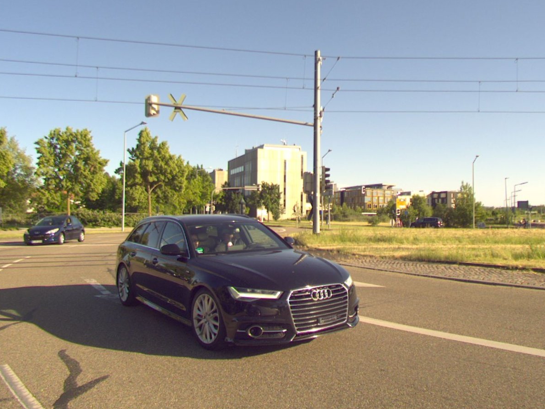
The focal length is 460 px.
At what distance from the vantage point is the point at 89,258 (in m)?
15.9

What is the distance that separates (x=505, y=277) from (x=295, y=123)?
42.8 ft

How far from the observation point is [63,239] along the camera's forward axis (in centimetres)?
2409

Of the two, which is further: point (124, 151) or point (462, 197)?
point (462, 197)

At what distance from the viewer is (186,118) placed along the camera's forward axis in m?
19.9

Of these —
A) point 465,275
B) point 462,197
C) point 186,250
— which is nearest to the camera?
point 186,250

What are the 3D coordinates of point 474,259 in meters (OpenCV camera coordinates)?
(5.24, 1.38, 11.73)

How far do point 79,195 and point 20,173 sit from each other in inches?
355

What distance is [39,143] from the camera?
39.4 m

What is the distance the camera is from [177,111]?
1985 centimetres

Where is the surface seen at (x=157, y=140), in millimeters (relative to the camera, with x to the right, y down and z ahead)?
(-12134, -6681, 48589)

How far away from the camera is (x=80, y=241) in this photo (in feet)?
86.5

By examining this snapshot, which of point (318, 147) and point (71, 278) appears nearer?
point (71, 278)

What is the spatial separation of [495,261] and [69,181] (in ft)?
117

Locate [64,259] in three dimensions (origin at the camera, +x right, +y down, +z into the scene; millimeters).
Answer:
(-7025, 1818, 15641)

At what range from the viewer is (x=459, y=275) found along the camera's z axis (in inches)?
387

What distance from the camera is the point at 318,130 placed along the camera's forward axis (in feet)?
68.1

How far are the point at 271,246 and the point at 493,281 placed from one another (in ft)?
17.4

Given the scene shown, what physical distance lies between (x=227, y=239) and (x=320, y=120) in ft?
46.8

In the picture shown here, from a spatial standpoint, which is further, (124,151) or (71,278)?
(124,151)

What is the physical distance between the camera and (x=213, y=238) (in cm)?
712

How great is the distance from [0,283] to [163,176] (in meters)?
39.0

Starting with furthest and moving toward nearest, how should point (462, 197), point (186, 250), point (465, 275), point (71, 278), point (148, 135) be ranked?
point (462, 197), point (148, 135), point (71, 278), point (465, 275), point (186, 250)
